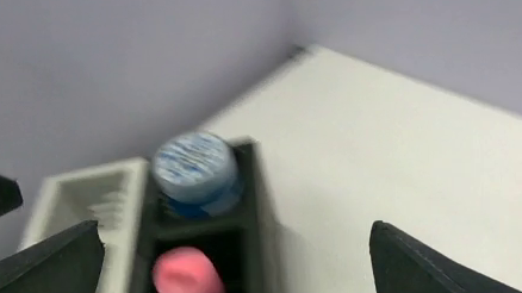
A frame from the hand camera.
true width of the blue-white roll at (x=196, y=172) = 6.6 cm.
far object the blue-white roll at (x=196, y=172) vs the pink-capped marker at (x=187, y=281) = The blue-white roll.
